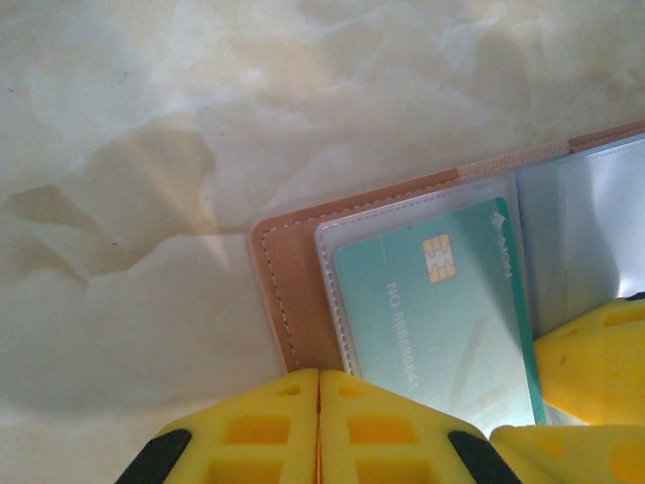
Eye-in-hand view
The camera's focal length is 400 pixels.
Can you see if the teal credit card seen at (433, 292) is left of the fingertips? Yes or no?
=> no
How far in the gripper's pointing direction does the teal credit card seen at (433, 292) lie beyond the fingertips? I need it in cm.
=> 1.5
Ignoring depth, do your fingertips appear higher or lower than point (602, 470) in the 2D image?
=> higher
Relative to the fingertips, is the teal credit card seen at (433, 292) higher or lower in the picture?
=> higher
